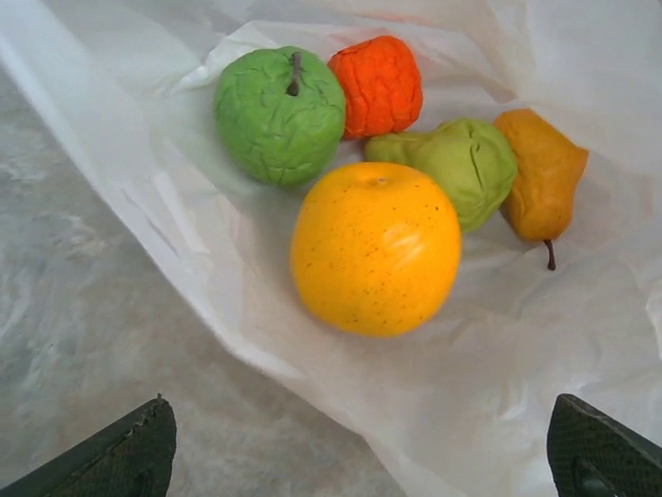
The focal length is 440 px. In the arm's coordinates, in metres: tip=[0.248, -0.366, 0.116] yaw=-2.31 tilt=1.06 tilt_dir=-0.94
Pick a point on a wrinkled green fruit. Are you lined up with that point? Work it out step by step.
Wrinkled green fruit: at (281, 136)
Where the gripper would land if lowered vertically: (278, 475)
Error right in the picture: about -0.020 m
Error up in the picture: about 0.136 m
Picture right, in the arm's axes = (cos(yaw), sin(yaw)) = (cos(-2.31), sin(-2.31)) = (-0.674, -0.739)
Picture up, in the arm's axes = (-sin(yaw), cos(yaw)) = (0.739, -0.674)
Move = error right * picture right + error up * picture up = -0.020 * (-0.674, -0.739) + 0.136 * (0.739, -0.674) = (0.114, -0.077) m
Target = tip + move = (0.248, -0.366) + (0.114, -0.077) = (0.362, -0.443) m
Distance to move = sqrt(0.114^2 + (-0.077)^2) = 0.138 m
Lined up (within 0.02 m)? 0.138 >= 0.02, so no
